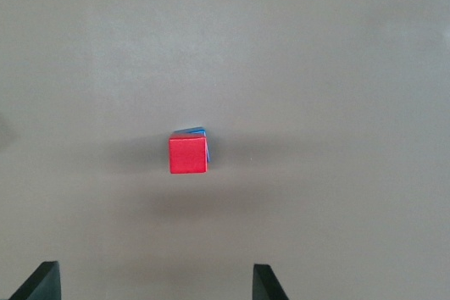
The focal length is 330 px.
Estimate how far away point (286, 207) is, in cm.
54.8
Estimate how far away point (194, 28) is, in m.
0.500
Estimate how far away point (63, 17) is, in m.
0.498
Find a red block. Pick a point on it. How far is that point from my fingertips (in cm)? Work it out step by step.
Where the fingertips would meet: pixel (159, 270), depth ~ 16.4 cm
Red block: pixel (187, 154), depth ~ 42.9 cm
Forward = object depth - fingertip depth = 42.9 - 16.4 = 26.5 cm
Right of the fingertips ~ 2.0 cm
Down from the fingertips ~ -5.5 cm
Distance = sqrt(forward**2 + right**2 + down**2) = sqrt(26.5**2 + 2.0**2 + (-5.5)**2) = 27.1 cm
